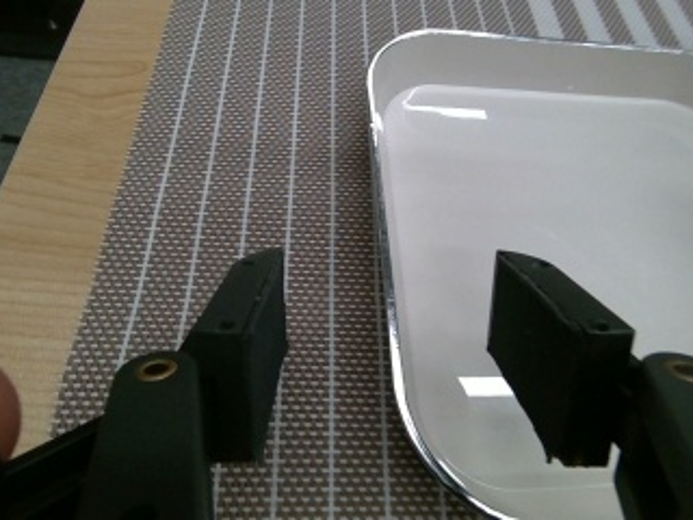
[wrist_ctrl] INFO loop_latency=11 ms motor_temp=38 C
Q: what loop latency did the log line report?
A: The loop latency was 11 ms.
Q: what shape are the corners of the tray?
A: The tray's corners are rounded.
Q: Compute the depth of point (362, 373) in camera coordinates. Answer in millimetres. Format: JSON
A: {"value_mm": 120}
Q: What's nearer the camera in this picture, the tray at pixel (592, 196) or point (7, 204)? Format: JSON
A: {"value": "point (7, 204)"}
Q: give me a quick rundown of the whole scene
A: A shiny white tray with a silvery rim sits on a grey-brown woven mat with pale stripes, on top of a light wood surface. Two black gripper fingers reach in from the bottom of the frame, one over the mat and one over the tray. A bit of what looks like skin shows at the left edge.
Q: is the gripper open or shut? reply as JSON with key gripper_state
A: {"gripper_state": "open"}
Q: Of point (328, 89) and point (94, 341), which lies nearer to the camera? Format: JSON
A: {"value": "point (94, 341)"}
